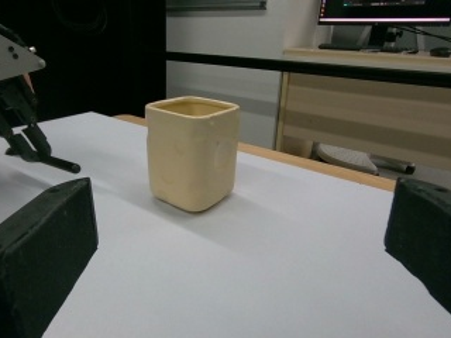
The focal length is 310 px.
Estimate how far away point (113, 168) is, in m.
0.440
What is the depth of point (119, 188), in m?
0.383
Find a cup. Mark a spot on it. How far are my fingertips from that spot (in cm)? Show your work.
Where the fingertips would meet: at (238, 186), depth ≈ 11.2 cm
Cup: at (192, 151), depth ≈ 29.5 cm
Forward = object depth - fingertip depth = 29.5 - 11.2 = 18.3 cm
Right of the fingertips ≈ -2.9 cm
Down from the fingertips ≈ -2.3 cm
Straight-line distance = sqrt(forward^2 + right^2 + down^2) = sqrt(18.3^2 + (-2.9)^2 + (-2.3)^2) = 18.7 cm
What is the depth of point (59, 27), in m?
1.393
